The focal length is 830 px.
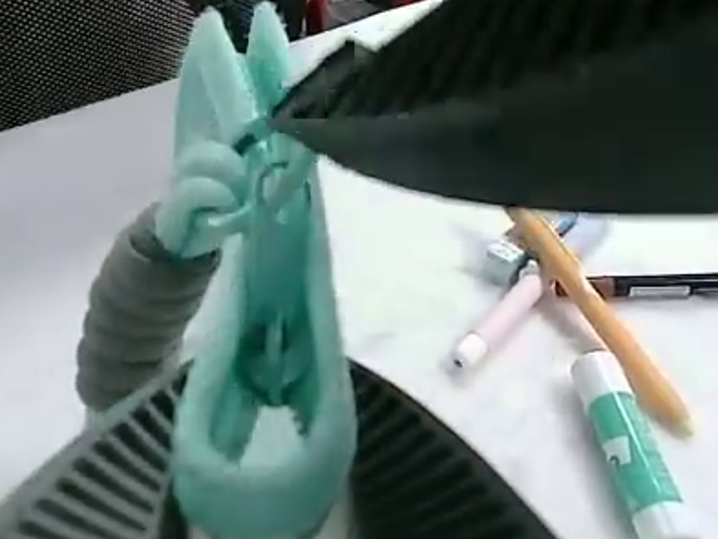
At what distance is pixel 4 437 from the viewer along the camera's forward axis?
28.3 centimetres

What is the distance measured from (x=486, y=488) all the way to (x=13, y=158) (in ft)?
1.037

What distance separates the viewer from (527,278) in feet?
1.126

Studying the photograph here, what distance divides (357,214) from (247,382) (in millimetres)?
240

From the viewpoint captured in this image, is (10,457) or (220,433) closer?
(220,433)

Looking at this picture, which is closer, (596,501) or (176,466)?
(176,466)

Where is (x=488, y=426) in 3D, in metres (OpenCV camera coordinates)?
(0.045, 0.055, 0.306)

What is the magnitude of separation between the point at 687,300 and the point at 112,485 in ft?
0.978

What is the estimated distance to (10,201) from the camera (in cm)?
34.2

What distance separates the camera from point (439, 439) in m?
0.107

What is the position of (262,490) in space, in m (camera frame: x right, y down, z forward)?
(-0.012, 0.027, 0.103)

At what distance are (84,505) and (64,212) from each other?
0.270 m

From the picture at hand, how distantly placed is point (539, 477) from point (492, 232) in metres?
0.107

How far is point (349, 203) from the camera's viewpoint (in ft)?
1.180

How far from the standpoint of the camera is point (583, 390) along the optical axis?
0.296 metres

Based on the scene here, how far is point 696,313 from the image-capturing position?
34.5cm

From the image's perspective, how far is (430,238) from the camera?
35.4 centimetres

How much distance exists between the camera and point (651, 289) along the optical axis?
13.68 inches

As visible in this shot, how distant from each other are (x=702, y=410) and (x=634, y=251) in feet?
0.238

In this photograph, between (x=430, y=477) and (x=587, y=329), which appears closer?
(x=430, y=477)

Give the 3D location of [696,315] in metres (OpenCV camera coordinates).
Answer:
(0.132, 0.017, 0.345)
